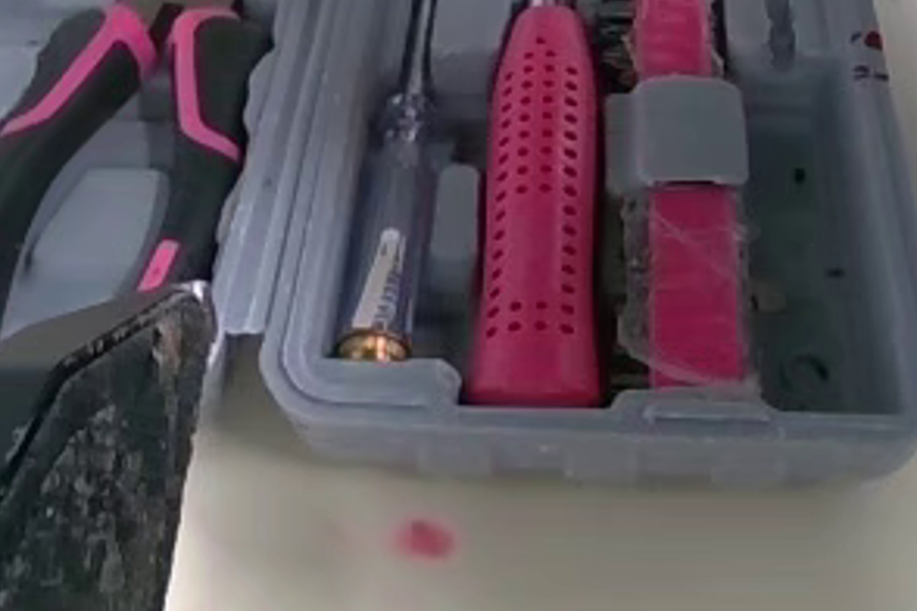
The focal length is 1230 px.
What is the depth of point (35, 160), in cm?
24.1
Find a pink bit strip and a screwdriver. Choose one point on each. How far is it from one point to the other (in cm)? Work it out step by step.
Pink bit strip: at (126, 29), depth ≈ 26.2 cm
Screwdriver: at (534, 331), depth ≈ 21.6 cm
Offset across the image ≈ 10.6 cm
Depth offset = 26.2 - 21.6 = 4.6 cm
Straight-line distance = √(offset across the image² + depth offset²) = √(10.6² + 4.6²) = 11.6 cm
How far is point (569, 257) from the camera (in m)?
0.228
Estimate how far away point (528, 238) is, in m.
0.230
